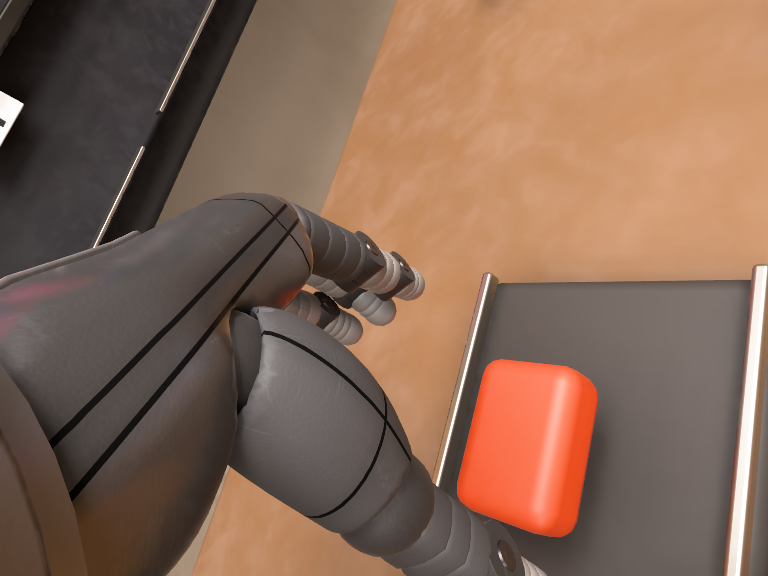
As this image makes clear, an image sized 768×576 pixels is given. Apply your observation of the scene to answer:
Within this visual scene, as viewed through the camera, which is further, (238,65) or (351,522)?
(238,65)

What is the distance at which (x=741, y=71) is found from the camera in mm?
269

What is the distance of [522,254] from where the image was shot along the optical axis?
317 millimetres

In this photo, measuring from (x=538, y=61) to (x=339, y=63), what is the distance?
5.640ft

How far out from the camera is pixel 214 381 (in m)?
0.07

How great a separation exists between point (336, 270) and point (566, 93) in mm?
273

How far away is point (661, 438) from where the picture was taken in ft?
0.69

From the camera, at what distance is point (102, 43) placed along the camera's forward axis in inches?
28.20

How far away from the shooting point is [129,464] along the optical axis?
0.177ft

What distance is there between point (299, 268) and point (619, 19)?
336 mm

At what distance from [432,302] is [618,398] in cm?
14.7

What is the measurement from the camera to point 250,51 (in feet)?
5.54

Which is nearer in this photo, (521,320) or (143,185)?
(521,320)

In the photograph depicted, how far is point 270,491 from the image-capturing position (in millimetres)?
82

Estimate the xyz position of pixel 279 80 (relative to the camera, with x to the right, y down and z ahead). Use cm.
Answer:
(-34.8, -69.1, 176.1)

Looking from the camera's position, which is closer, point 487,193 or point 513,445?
point 513,445

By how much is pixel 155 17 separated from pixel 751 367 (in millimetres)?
849

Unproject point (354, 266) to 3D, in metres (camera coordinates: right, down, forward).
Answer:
(-0.008, -0.006, 0.144)

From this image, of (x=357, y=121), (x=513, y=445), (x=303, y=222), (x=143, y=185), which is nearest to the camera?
(x=303, y=222)

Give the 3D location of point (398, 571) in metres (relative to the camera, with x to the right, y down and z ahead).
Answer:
(0.008, 0.154, 0.288)

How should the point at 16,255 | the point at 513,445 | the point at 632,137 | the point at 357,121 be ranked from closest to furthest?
the point at 513,445 → the point at 632,137 → the point at 357,121 → the point at 16,255

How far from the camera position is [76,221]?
2.276 feet
